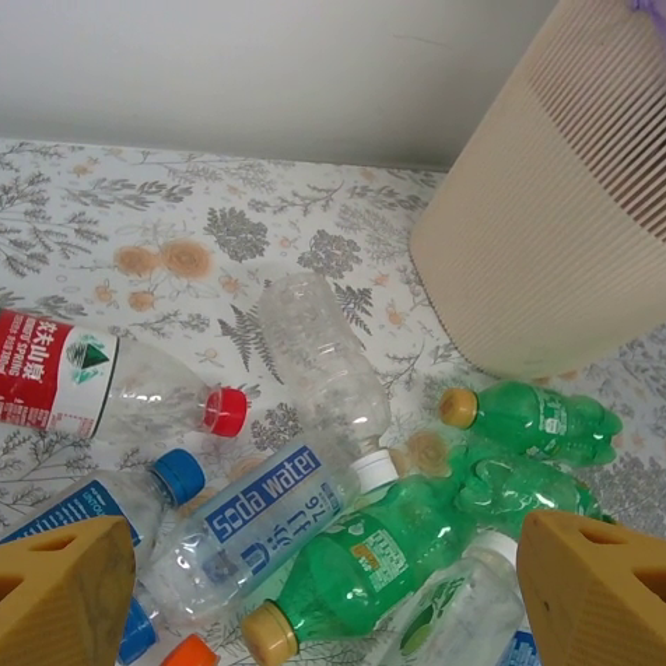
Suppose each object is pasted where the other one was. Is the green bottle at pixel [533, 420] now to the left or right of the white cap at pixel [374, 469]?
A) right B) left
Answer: B) left
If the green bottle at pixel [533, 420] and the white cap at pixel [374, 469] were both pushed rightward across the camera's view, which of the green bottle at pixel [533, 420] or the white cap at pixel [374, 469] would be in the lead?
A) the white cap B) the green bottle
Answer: B) the green bottle
